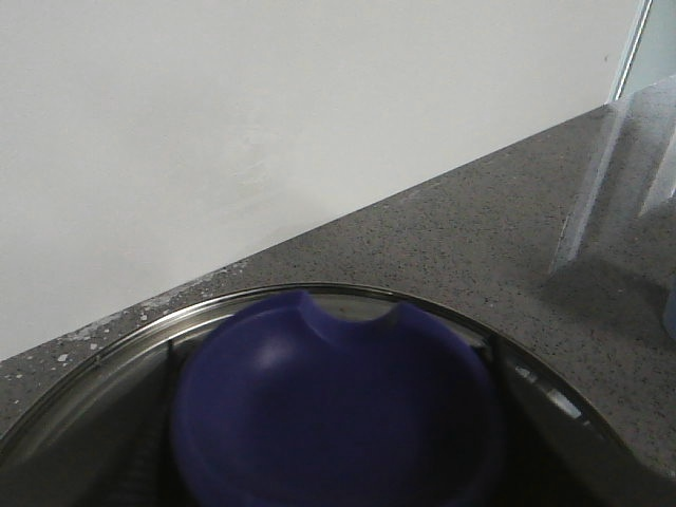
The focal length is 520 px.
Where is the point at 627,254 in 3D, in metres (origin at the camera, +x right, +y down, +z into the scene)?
(0.239, 0.020, 0.432)

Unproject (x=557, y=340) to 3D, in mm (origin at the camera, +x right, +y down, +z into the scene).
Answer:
(151, 76, 360)

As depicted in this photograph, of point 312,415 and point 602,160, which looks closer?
point 312,415

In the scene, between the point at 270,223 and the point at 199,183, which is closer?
the point at 199,183

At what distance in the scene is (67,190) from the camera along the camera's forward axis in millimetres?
325

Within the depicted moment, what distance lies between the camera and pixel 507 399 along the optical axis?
86 millimetres

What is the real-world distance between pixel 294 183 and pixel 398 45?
14.1 centimetres

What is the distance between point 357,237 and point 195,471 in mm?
387

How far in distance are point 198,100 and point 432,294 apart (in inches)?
8.74

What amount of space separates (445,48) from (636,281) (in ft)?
0.812

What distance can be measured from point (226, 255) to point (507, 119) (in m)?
0.337

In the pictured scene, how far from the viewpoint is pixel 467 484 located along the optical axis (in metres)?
0.080

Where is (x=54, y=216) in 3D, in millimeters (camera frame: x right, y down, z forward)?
(-179, -9, 329)

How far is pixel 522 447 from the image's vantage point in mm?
79

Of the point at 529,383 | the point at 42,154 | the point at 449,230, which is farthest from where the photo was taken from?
the point at 449,230

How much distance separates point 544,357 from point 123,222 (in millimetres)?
301

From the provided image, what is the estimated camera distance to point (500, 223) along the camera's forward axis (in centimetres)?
47.0

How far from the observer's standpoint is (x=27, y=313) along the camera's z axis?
350mm

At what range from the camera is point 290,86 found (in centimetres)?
38.4

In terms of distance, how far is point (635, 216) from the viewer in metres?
0.471

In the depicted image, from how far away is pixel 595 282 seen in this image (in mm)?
406

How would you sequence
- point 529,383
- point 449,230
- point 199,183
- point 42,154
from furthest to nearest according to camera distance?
1. point 449,230
2. point 199,183
3. point 42,154
4. point 529,383
